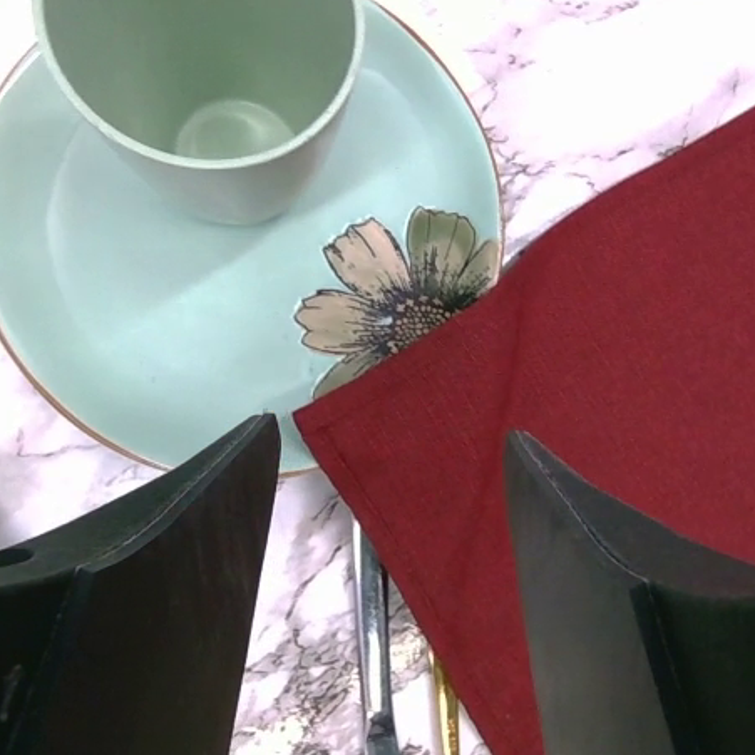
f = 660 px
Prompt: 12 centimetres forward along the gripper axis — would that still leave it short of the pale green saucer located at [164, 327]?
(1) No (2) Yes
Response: (1)

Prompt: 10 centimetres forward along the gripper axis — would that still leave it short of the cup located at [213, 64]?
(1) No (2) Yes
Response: (2)

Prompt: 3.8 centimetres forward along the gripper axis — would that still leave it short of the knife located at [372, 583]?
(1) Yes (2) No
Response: (2)

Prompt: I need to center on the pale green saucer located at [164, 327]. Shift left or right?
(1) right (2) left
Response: (2)

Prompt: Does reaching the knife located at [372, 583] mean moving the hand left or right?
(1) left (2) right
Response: (1)

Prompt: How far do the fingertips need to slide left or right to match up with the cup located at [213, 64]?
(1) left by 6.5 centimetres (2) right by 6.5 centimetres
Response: (1)

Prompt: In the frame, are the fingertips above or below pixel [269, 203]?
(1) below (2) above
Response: (1)

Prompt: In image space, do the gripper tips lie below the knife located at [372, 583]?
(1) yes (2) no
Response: (2)

